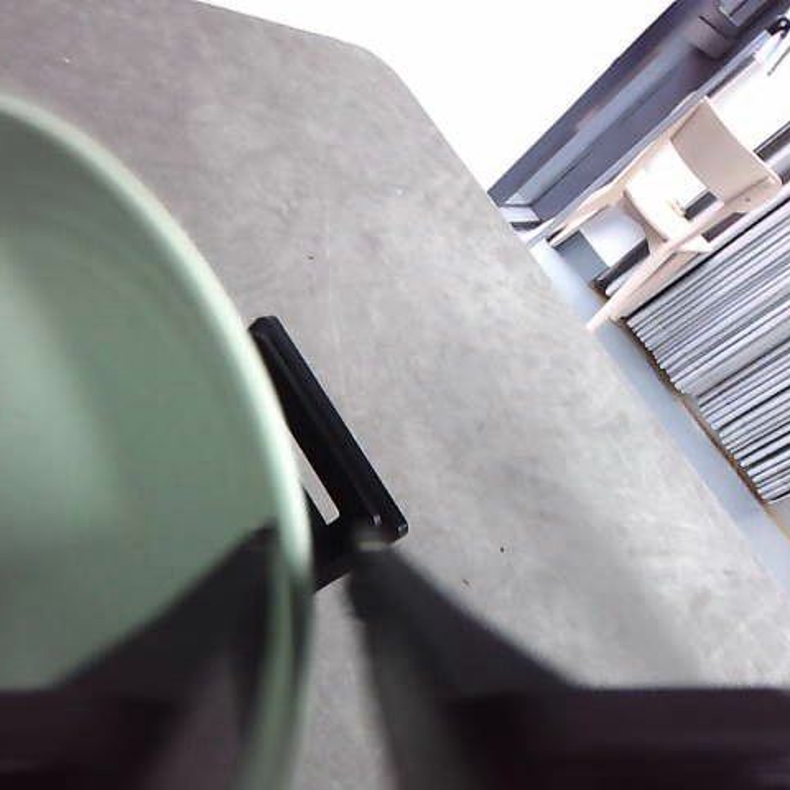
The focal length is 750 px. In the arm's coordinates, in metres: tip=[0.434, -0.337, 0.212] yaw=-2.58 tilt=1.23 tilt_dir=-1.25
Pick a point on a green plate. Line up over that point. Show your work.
Green plate: at (33, 435)
Spot straight below the gripper: below the picture
Offset right in the picture ≈ -0.047 m
Offset up in the picture ≈ 0.031 m
Picture right, in the arm's axes = (cos(yaw), sin(yaw)) = (cos(-2.58), sin(-2.58)) = (-0.846, -0.533)
Picture up, in the arm's axes = (-sin(yaw), cos(yaw)) = (0.533, -0.846)
Move = offset right × picture right + offset up × picture up = -0.047 × (-0.846, -0.533) + 0.031 × (0.533, -0.846) = (0.056, -0.001) m
Goal = tip + move = (0.434, -0.337) + (0.056, -0.001) = (0.490, -0.338) m
Length of the move = √(0.056² + (-0.001)²) = 0.056 m
Already lined up (within 0.02 m)? 0.056 ≥ 0.02, so no
